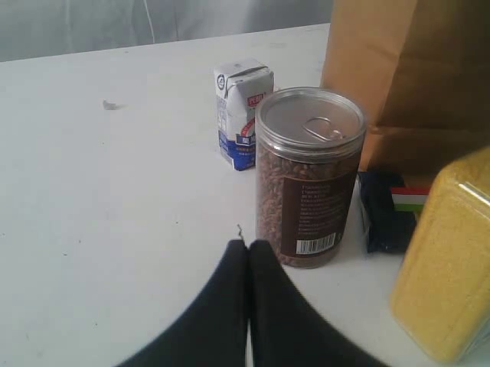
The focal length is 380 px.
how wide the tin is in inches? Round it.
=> 3 inches
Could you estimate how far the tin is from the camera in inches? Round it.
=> 9 inches
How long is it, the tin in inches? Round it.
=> 5 inches
